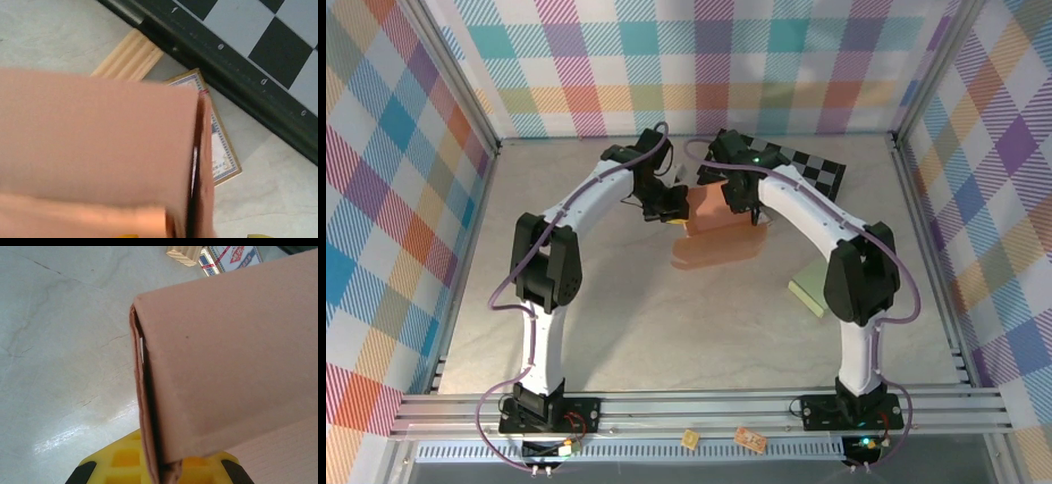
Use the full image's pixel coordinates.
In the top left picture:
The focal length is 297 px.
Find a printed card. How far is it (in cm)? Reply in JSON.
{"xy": [220, 150], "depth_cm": 22.7}
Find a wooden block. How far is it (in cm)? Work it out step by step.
Position in the image: (127, 59)
Opposite edges: (114, 79), (149, 40)
Span in pixels = √((149 - 114)² + (79 - 40)²) = 52 px
Real span ≈ 3.9 cm
Depth = focal length × real span / span in pixels = 297 × 3.9 / 52 = 22.3 cm
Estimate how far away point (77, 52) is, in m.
0.219
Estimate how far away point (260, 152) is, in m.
0.256
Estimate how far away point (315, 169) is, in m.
0.269
